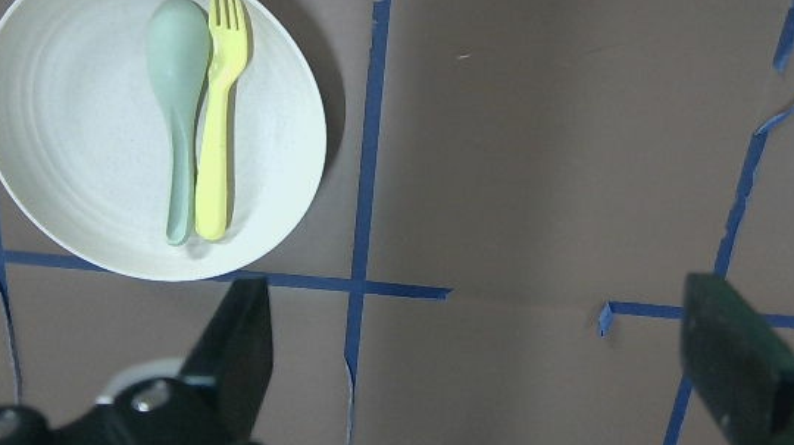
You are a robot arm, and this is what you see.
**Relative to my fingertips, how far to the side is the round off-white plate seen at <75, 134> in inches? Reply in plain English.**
Approximately 9.1 inches left.

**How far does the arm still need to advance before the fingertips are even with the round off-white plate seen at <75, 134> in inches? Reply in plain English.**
About 10.1 inches along the axis.

